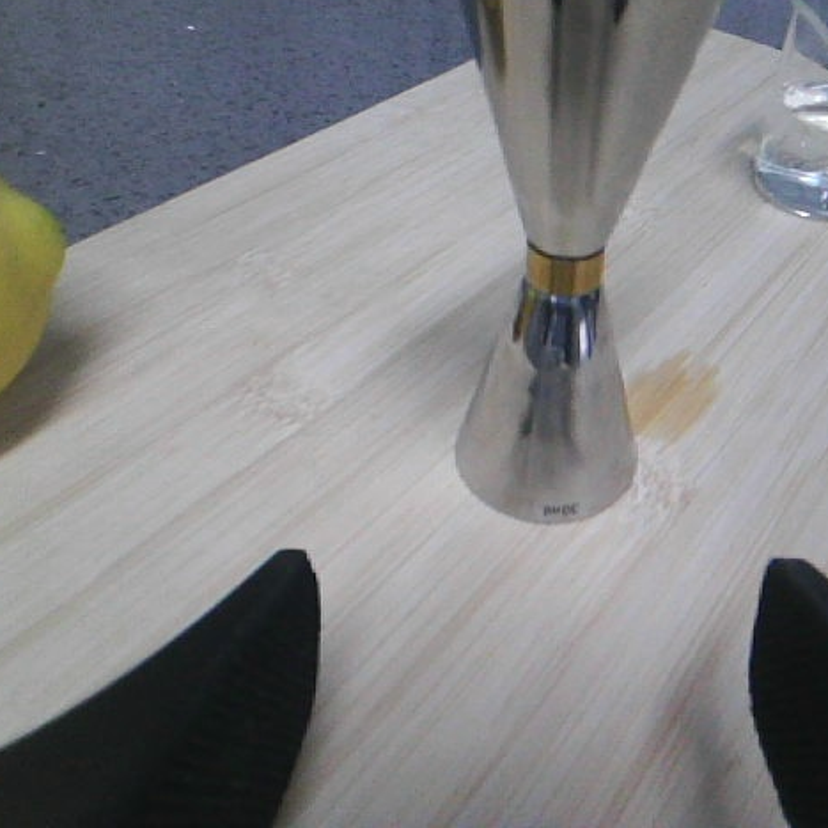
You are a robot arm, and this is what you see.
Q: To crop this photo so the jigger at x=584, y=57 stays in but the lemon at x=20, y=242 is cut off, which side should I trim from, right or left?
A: Left
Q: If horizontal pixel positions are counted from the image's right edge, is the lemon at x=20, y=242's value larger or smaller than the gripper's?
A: Larger
